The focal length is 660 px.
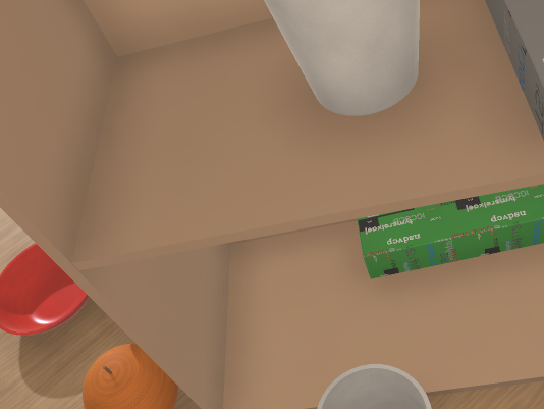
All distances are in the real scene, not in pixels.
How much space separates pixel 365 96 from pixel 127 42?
0.20 meters

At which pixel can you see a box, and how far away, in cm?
[476,226], 53.4 cm

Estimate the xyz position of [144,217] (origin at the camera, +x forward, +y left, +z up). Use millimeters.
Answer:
(367, 71, -7)

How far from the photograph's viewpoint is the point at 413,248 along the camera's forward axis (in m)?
0.54

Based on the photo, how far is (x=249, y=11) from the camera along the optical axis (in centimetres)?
44.6

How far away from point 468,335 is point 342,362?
4.07 inches

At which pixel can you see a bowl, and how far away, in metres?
(35,295), 0.688 metres

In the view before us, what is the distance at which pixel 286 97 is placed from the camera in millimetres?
394

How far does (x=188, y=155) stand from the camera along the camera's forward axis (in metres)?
0.39

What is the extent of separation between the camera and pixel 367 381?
0.46m

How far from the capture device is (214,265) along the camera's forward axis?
1.934 feet

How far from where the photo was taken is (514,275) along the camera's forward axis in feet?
1.76

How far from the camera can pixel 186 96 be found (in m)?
0.42

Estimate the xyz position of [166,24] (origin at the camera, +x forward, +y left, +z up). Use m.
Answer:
(0.454, 0.071, 0.122)
